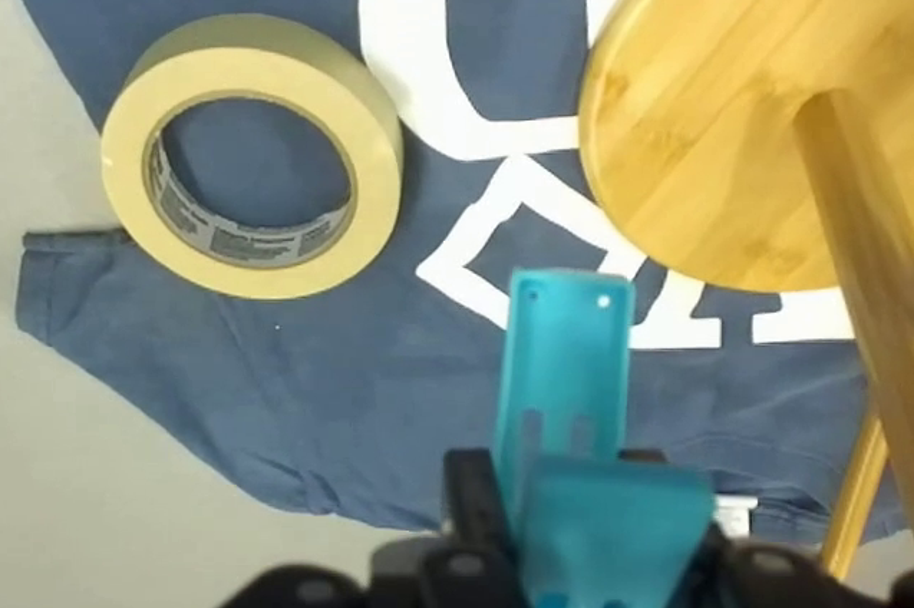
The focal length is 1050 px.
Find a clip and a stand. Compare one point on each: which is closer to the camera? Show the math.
Clip: pixel (566, 367), depth ≈ 16.5 cm
Stand: pixel (838, 81), depth ≈ 34.6 cm
Compare the depths: 16.5 < 34.6
Answer: clip
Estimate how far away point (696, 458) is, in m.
0.509
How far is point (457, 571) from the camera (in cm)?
12.5
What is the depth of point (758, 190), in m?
0.382
